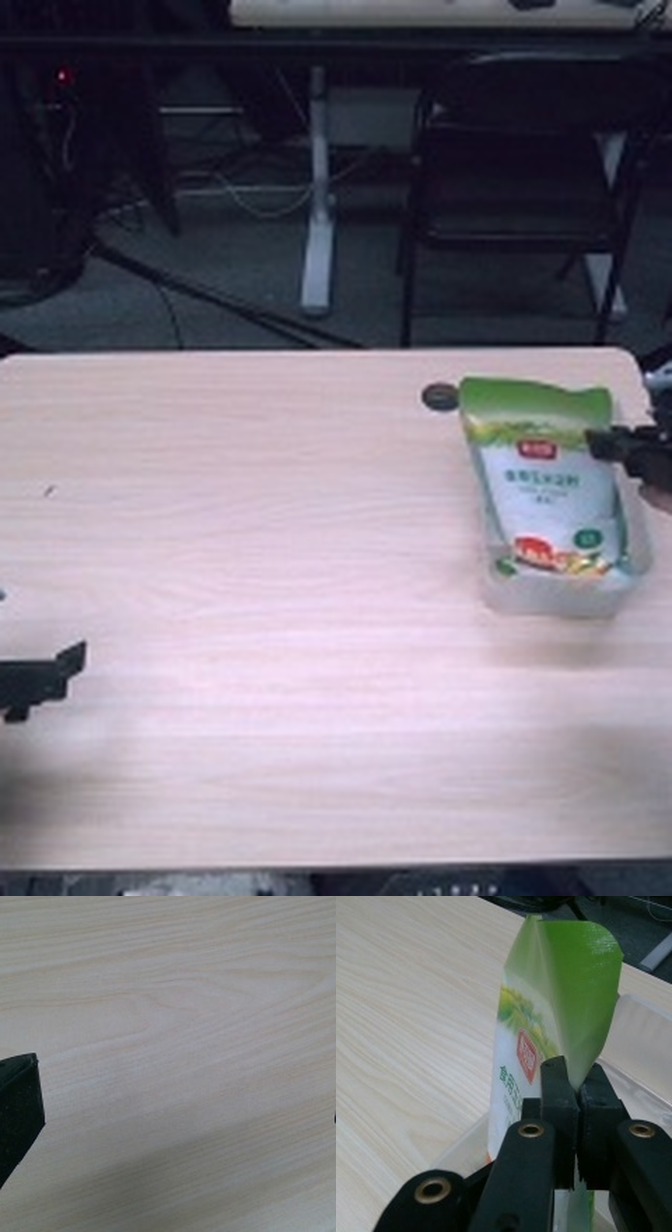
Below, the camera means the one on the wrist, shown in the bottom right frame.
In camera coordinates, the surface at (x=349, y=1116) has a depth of 321 mm.
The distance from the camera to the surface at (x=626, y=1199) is 67 mm.
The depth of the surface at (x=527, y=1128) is 74 mm.
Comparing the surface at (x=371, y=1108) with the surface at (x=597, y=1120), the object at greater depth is the surface at (x=371, y=1108).
